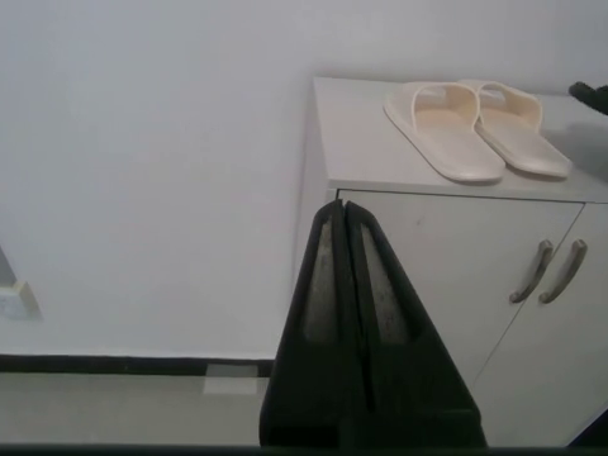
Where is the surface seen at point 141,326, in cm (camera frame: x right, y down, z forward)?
(-25.8, 15.6, 65.7)

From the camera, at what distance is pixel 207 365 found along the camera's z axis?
720 mm

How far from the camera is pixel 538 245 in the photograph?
316mm

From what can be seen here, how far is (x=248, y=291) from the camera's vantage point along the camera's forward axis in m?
0.619

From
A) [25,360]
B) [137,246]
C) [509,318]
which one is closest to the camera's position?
[509,318]

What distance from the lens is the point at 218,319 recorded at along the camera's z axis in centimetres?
65.5

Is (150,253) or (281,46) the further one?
(150,253)

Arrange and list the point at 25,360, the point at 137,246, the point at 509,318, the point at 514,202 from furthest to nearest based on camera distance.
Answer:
the point at 25,360
the point at 137,246
the point at 509,318
the point at 514,202

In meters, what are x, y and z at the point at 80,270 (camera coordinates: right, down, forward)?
(-0.312, 0.059, 0.580)

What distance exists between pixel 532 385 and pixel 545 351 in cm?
6.4

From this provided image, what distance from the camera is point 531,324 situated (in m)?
0.377

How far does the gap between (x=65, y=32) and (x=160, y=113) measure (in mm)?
110

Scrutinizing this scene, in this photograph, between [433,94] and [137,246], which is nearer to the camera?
[433,94]

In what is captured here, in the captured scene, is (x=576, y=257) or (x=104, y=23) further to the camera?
(x=104, y=23)

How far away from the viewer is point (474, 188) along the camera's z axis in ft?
0.916

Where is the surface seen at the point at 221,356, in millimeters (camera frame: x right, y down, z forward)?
(-143, 222, 714)

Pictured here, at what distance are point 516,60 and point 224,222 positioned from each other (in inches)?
15.33

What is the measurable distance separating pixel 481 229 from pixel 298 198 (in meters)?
0.264

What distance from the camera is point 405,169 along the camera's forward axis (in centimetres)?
28.5

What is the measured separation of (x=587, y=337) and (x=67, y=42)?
58.3 centimetres

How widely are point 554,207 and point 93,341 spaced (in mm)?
679

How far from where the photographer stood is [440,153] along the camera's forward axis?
29.0 centimetres

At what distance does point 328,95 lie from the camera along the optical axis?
0.384 m
